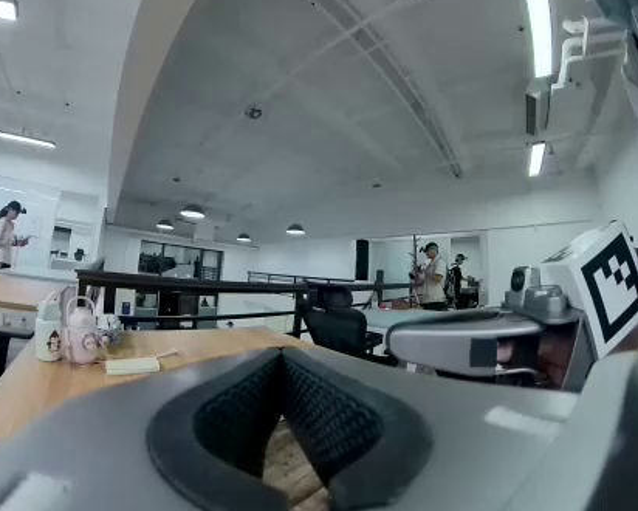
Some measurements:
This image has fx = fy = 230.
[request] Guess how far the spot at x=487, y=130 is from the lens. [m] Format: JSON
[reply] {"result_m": 3.435}
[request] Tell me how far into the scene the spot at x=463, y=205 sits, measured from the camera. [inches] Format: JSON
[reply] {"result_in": 203.4}
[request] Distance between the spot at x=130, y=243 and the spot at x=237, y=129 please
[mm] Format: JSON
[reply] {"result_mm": 4251}
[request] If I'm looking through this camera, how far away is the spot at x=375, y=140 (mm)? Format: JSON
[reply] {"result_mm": 4010}
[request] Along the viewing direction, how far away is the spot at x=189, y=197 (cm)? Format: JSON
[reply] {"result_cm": 559.0}
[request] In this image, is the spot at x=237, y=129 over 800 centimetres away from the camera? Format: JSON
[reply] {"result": false}
